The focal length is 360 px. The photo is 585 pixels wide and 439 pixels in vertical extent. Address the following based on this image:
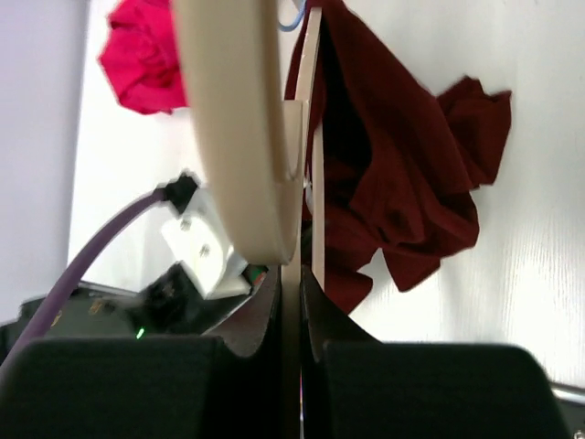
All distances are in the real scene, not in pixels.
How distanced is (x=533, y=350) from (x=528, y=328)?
0.027 m

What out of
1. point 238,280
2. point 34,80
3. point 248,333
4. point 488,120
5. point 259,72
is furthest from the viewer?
point 34,80

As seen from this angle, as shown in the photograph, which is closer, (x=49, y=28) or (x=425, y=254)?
(x=425, y=254)

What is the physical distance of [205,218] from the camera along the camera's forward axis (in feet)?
0.611

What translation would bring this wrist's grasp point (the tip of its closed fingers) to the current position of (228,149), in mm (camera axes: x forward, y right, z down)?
(-87, -11, -29)

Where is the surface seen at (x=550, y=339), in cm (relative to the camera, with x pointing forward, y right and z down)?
(43.1, 31.0, 14.4)

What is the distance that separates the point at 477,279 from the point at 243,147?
19.02 inches

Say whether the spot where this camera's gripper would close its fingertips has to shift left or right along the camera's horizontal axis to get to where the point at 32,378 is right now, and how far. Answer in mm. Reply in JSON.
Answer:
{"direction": "left", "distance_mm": 23}

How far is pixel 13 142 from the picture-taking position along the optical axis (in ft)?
2.467

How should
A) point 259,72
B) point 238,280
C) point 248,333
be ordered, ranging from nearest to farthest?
point 259,72, point 248,333, point 238,280

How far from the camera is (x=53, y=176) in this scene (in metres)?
0.827

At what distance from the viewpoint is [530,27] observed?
1.468 ft

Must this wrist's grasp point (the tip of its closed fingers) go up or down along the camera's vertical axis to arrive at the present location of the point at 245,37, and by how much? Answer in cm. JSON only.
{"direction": "up", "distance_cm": 4.3}

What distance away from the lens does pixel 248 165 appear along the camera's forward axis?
0.065 metres

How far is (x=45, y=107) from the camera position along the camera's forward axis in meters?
0.806

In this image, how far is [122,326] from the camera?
0.205 m

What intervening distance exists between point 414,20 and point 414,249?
1.088ft

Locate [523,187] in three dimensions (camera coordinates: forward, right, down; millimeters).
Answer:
(447, 287, -43)

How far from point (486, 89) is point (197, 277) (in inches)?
18.02

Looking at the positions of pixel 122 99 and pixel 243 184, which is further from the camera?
pixel 122 99

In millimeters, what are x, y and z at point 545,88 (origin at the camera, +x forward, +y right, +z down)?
(439, 309, -166)

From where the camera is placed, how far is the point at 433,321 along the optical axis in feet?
1.609

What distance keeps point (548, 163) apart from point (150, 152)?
2.258 feet

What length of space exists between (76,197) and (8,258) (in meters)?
0.187

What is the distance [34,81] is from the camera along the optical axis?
784 mm

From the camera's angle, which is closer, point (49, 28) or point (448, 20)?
point (448, 20)

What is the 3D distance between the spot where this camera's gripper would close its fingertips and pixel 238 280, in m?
0.083
